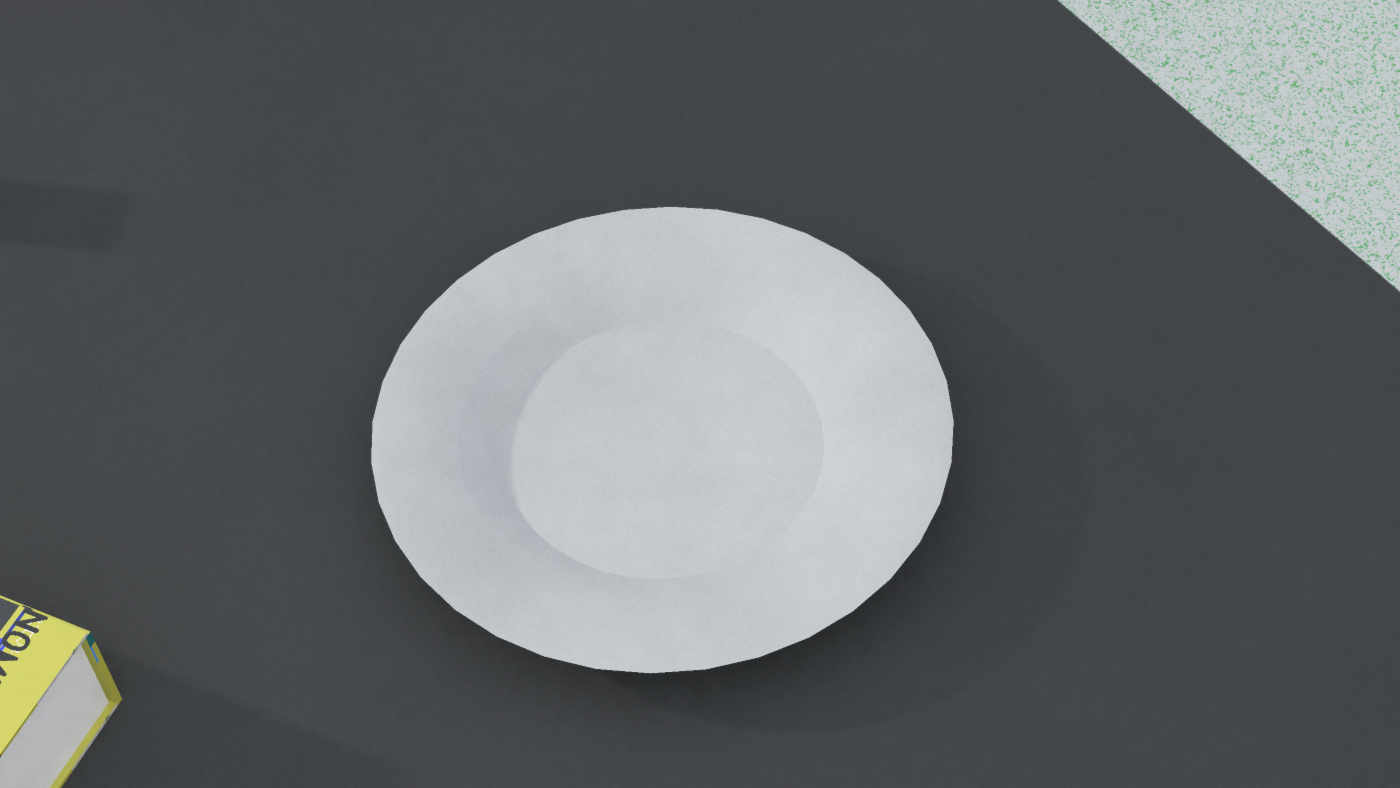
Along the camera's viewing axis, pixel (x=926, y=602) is 21.7in out.
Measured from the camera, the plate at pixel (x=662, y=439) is 22.9in away.
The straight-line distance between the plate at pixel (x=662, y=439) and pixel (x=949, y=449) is 3.0in.
